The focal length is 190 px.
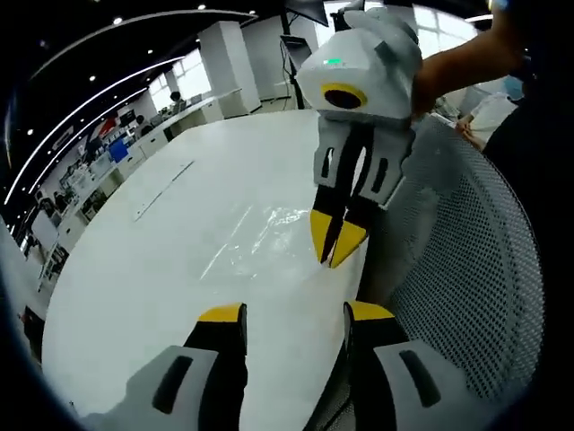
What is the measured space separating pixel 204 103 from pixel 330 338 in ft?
11.809

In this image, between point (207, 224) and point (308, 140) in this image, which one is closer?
point (207, 224)

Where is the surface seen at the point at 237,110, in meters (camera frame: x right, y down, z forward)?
(-1.300, -2.471, 3.855)

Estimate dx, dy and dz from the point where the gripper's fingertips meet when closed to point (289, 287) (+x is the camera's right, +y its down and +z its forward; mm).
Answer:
(-1, 38, 98)

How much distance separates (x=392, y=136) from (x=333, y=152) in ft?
0.171

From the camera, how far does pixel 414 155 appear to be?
211 mm

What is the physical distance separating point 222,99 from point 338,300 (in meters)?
4.747

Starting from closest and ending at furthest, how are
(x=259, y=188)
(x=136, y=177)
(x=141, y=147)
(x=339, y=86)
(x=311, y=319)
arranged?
(x=339, y=86) < (x=311, y=319) < (x=259, y=188) < (x=136, y=177) < (x=141, y=147)

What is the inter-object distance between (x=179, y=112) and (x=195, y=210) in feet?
14.204

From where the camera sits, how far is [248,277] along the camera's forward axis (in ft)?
0.796

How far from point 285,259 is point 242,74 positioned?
15.592ft

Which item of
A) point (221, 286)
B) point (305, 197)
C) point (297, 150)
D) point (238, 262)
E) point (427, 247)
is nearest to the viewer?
point (427, 247)

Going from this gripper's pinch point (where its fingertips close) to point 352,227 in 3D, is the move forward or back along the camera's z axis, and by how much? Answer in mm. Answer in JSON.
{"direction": "forward", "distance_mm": 23}

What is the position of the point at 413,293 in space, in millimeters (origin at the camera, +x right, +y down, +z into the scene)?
(118, 75, 145)

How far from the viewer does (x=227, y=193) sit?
0.394 m

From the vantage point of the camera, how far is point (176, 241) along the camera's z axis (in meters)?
0.319

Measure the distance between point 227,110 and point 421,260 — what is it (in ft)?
15.838

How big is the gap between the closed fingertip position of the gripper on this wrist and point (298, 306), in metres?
0.097

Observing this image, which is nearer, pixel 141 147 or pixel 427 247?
pixel 427 247

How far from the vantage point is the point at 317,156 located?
163 mm

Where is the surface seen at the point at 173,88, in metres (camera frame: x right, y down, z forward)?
(-3.901, -4.179, 4.247)

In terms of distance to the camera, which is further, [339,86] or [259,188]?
[259,188]

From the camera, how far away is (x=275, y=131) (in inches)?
23.85

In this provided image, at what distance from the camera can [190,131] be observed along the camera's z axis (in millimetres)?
1021

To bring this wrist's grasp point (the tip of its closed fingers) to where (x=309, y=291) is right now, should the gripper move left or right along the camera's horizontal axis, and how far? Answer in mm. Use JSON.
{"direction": "right", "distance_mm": 23}

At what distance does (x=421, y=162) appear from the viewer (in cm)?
19.7

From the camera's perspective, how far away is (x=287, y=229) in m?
0.290
